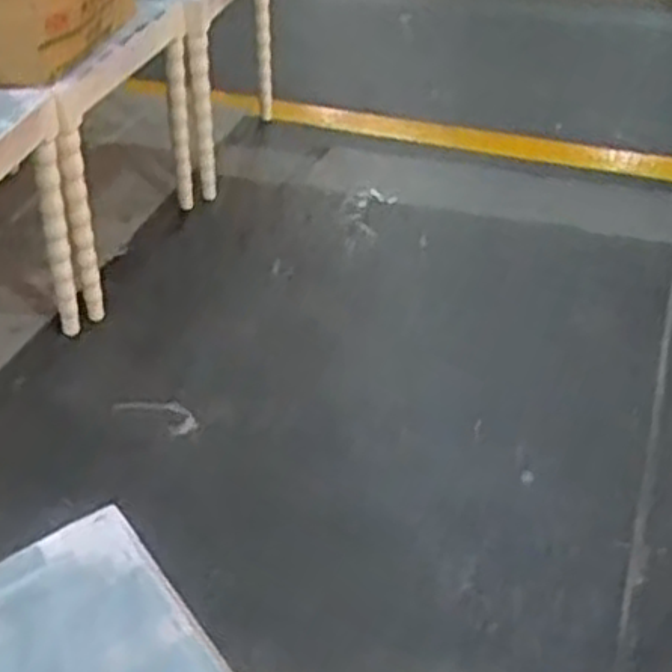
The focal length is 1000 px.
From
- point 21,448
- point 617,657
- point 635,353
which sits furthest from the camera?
point 635,353

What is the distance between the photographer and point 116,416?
60.02 inches

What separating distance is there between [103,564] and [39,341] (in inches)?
41.66

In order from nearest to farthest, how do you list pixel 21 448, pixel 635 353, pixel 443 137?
1. pixel 21 448
2. pixel 635 353
3. pixel 443 137

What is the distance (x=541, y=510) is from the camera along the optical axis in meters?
1.379

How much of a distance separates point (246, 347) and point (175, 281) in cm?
21.2

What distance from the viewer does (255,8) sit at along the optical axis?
223.8 centimetres

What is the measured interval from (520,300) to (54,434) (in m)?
0.817

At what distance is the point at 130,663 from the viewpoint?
0.644 meters

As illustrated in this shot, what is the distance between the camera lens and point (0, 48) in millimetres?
1477

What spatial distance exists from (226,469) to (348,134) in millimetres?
1172

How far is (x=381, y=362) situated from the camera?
1.620 metres

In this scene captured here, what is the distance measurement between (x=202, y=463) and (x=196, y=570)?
0.868 ft

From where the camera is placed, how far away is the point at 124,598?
2.240 ft

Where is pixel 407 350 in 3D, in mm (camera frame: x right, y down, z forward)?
(117, 23, 1653)

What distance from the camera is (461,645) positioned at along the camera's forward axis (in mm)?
1178

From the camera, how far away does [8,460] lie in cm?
147.9

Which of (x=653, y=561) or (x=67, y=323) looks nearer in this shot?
(x=653, y=561)

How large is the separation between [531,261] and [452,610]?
2.667ft

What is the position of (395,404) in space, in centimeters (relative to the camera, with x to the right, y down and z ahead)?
(9.0, 10.4, 153.9)

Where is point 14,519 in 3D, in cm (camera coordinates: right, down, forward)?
(-45.6, 25.9, 140.7)

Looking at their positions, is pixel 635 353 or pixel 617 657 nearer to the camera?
pixel 617 657

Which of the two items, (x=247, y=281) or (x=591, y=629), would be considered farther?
(x=247, y=281)
